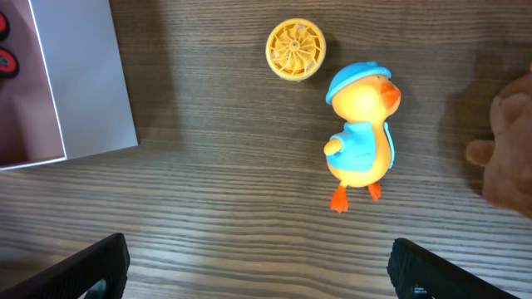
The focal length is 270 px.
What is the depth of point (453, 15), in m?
0.232
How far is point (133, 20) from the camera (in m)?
0.275
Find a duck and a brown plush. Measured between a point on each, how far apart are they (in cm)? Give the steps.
Duck: pixel (362, 96), depth ≈ 20.6 cm
Brown plush: pixel (503, 154), depth ≈ 20.8 cm
Gap in the image plane ≈ 11.9 cm
Depth gap = 20.8 - 20.6 = 0.2 cm
Distance = √(gap in the image plane² + depth gap²) = √(11.9² + 0.2²) = 11.9 cm
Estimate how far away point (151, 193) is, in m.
0.299
